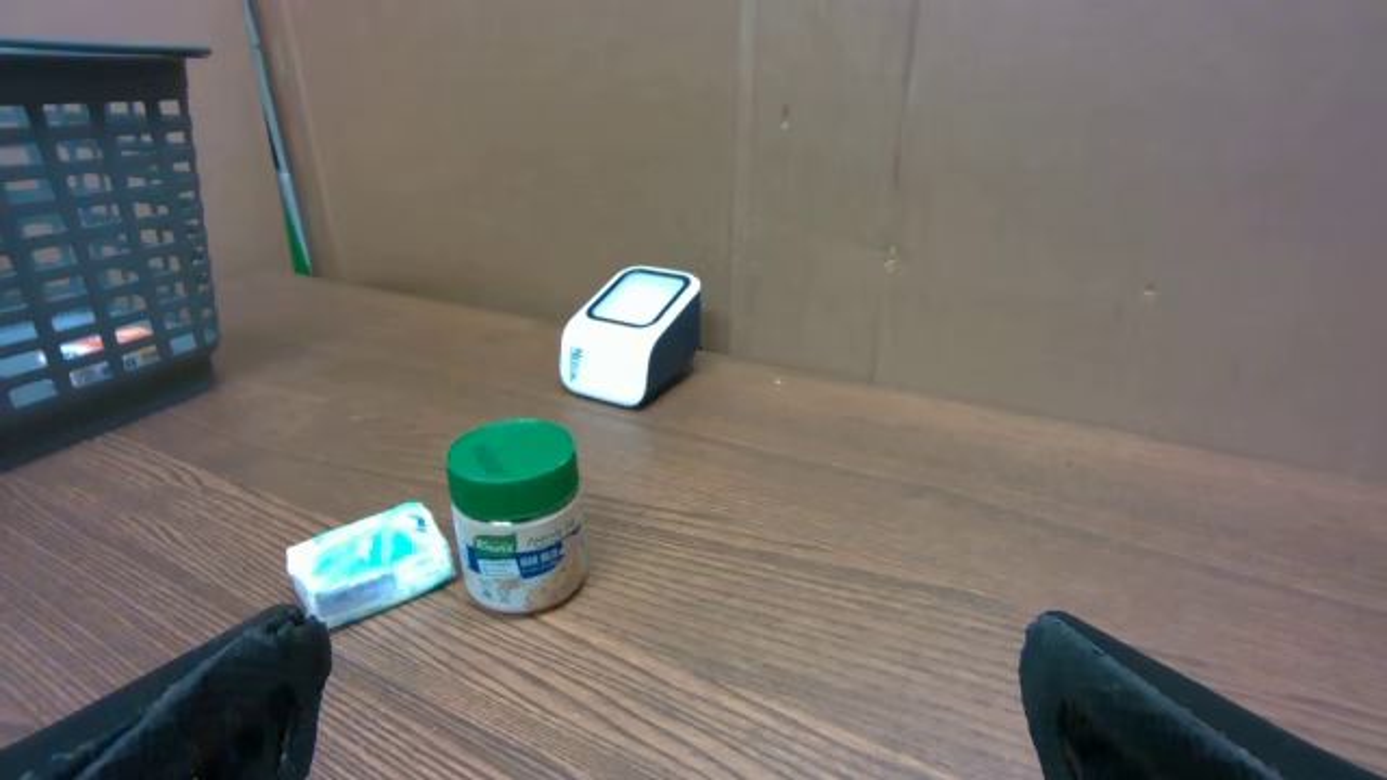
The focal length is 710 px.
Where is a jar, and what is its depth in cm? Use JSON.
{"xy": [512, 458], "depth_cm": 35.5}
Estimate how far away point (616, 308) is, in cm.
62.0
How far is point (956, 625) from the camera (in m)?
0.365
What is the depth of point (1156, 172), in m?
0.493
